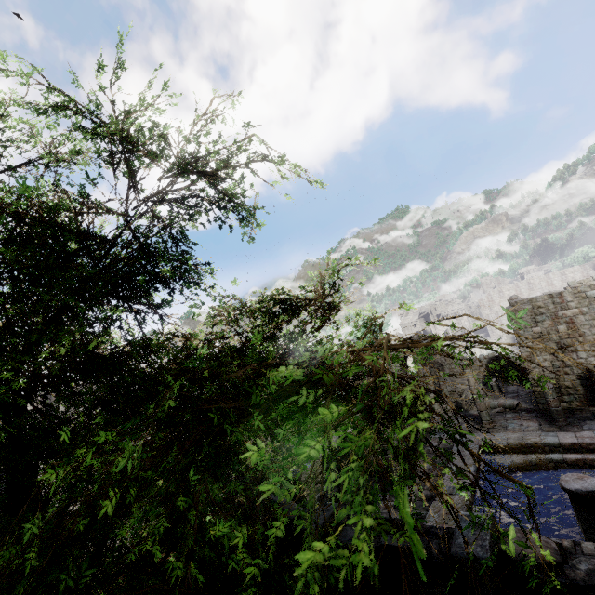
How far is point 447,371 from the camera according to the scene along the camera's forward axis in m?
30.5

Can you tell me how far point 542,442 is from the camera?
1411cm

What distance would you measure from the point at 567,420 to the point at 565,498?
684 centimetres

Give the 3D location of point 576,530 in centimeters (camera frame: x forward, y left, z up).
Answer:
(956, -898, -749)

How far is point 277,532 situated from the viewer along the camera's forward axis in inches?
46.4

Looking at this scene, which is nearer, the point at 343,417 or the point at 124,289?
the point at 343,417

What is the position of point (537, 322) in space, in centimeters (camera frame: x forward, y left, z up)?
(1867, -1508, -155)

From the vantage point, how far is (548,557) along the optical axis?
204 centimetres

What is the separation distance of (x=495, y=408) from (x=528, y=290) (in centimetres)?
4959

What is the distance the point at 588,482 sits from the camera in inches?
211

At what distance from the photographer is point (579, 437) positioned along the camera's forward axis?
45.0 ft

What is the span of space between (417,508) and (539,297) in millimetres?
14730

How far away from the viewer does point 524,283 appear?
192 ft

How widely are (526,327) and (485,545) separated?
63.3 feet

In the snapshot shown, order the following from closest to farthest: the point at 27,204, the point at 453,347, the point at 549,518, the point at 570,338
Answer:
the point at 453,347 < the point at 27,204 < the point at 549,518 < the point at 570,338

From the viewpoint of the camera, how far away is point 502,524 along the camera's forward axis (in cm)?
1071

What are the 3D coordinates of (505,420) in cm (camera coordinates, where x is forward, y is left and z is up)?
(1834, -1281, -760)

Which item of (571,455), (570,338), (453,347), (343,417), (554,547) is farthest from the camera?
(570,338)

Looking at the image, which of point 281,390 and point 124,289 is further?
point 124,289

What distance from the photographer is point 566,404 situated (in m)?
18.1

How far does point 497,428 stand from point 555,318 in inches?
298

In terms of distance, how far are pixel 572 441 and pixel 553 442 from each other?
70 centimetres

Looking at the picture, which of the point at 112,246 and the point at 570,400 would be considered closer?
the point at 112,246
